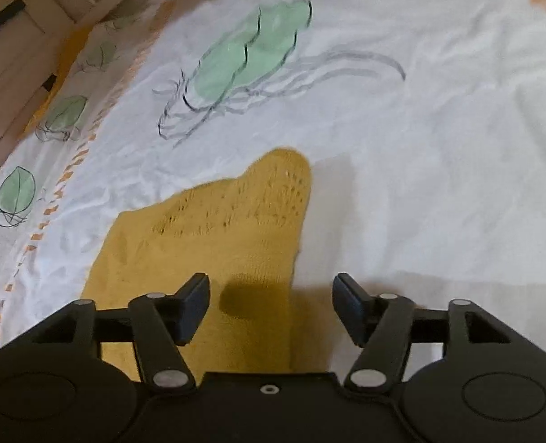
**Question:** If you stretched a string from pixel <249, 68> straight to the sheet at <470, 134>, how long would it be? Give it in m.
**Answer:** 0.315

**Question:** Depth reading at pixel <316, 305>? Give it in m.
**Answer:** 0.176

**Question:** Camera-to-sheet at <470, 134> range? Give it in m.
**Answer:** 0.180

